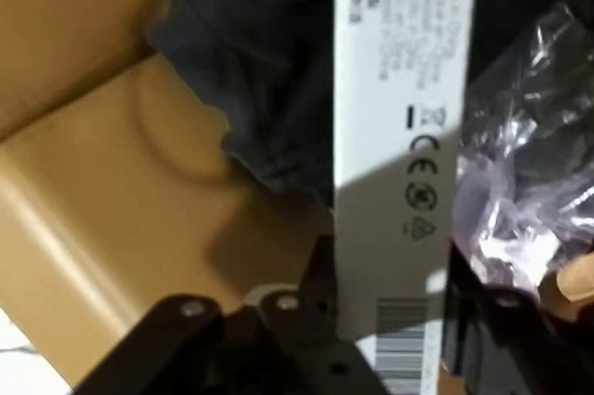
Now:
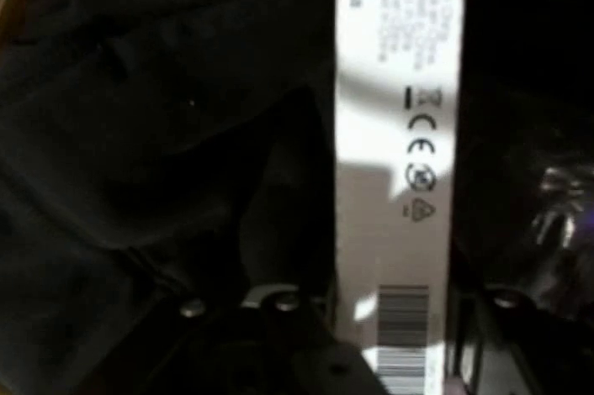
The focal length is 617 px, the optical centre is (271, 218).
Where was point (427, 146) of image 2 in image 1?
moved
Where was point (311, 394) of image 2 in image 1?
on the gripper
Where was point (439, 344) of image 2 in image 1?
moved
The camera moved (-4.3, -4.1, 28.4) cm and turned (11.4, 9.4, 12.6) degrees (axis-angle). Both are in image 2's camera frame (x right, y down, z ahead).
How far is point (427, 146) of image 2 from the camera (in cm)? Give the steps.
Match in image 1: it moved, so can't triangulate
Estimated depth ≈ 12.6 cm
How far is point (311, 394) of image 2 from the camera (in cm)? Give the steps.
Match in image 1: it moves with the camera, so can't triangulate
Estimated depth ≈ 9.1 cm
